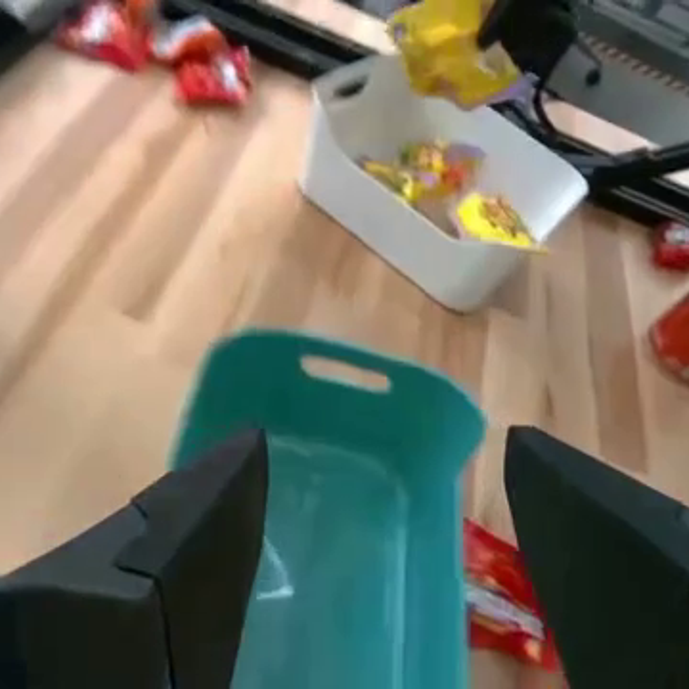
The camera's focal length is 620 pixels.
(1) What movement along the gripper's own three axes takes its tips to the red packet at (510, 630)? Answer in a sentence.
Solution: In the tool frame, the red packet at (510, 630) is offset from the fingertips by 0.079 metres to the right, 0.192 metres down and 0.156 metres forward.
